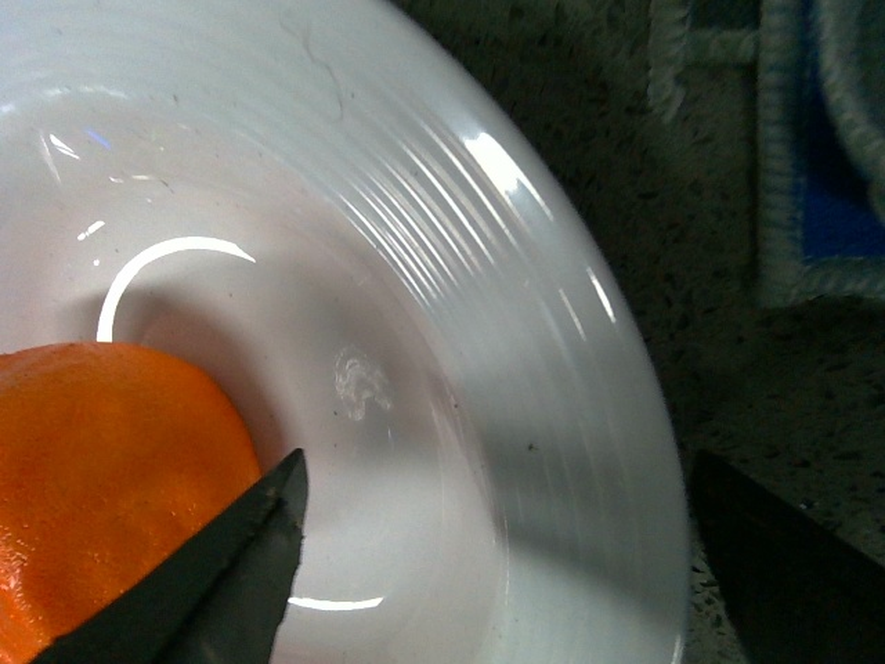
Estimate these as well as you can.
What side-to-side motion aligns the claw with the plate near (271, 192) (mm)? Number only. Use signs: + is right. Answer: -39
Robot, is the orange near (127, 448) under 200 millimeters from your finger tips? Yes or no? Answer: yes
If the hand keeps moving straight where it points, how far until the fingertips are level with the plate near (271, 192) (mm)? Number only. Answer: 25
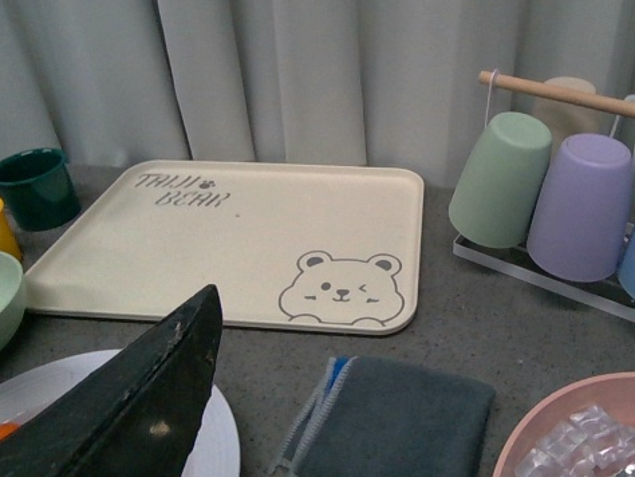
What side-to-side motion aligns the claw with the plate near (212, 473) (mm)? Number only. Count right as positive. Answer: -121
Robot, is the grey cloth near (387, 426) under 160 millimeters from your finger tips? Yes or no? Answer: no
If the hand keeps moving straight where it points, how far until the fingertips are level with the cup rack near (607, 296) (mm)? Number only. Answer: 288
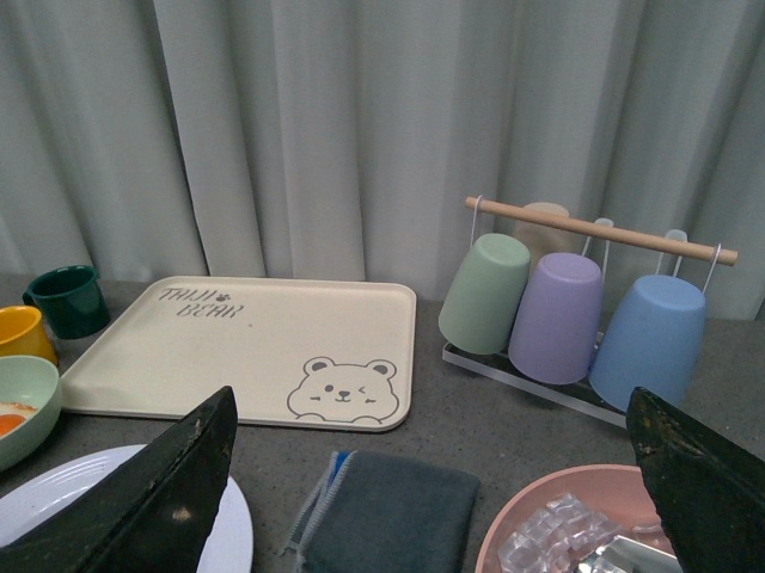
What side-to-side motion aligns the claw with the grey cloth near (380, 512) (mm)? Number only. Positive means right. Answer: -10
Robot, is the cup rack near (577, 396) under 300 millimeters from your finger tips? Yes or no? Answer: no
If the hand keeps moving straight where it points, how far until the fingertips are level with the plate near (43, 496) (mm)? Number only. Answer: 174
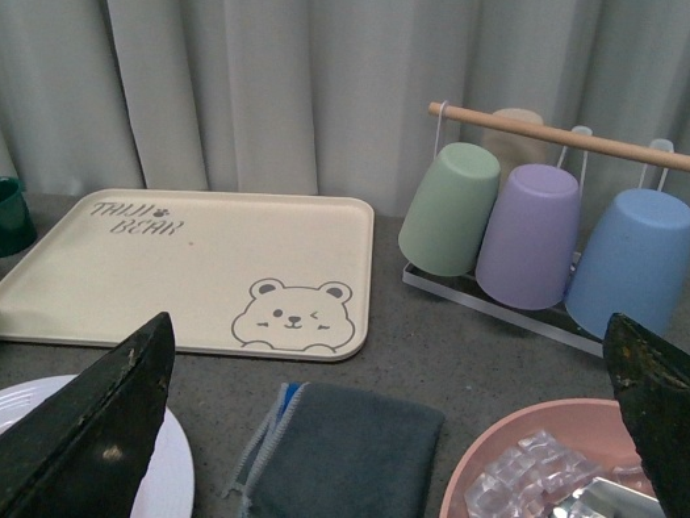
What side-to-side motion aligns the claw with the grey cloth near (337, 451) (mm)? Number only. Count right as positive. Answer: -7
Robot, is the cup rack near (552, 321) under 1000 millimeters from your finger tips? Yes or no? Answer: yes
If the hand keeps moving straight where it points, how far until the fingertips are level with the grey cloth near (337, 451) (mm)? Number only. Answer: 157
